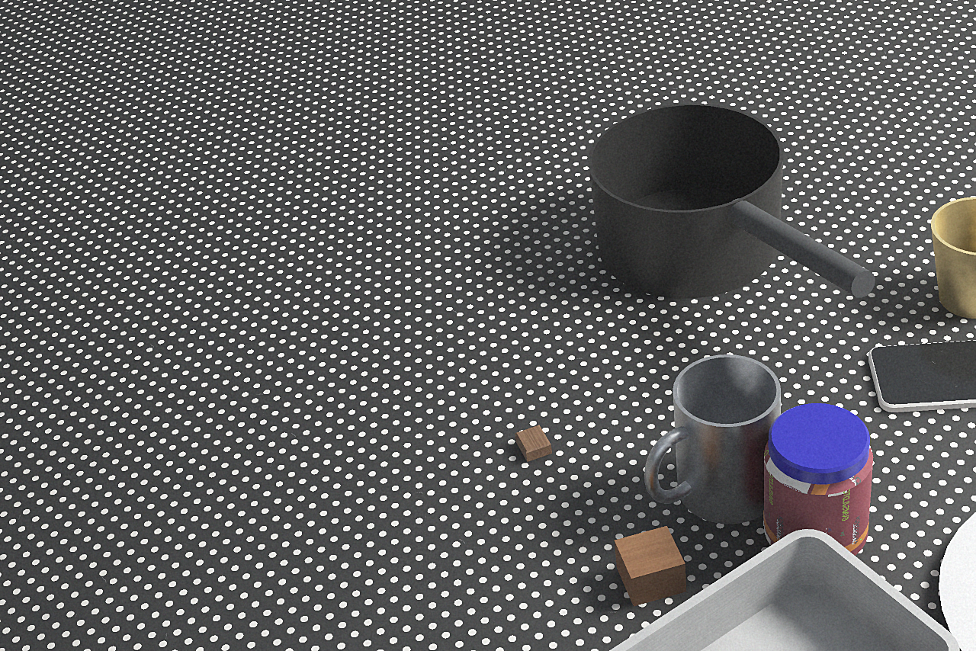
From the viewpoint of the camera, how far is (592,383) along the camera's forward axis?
1.247 metres

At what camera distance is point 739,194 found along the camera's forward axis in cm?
141.6

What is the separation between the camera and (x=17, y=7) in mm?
1913

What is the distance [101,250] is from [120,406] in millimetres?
241

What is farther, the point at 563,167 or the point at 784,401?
the point at 563,167

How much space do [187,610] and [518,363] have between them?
348mm

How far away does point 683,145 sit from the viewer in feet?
4.619

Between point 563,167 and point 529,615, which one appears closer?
point 529,615

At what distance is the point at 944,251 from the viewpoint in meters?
1.219

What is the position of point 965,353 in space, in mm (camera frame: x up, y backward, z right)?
(-22, -1211, 385)

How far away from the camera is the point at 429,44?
171.6 cm

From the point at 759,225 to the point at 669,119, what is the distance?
0.206 meters

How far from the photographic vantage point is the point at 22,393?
132.2 centimetres

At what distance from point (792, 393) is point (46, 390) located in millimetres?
643

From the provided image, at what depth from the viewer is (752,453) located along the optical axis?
1068 millimetres

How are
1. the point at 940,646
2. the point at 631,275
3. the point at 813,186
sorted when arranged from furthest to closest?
the point at 813,186, the point at 631,275, the point at 940,646

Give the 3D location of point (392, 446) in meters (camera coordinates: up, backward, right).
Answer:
(-0.098, -1.217, -0.077)
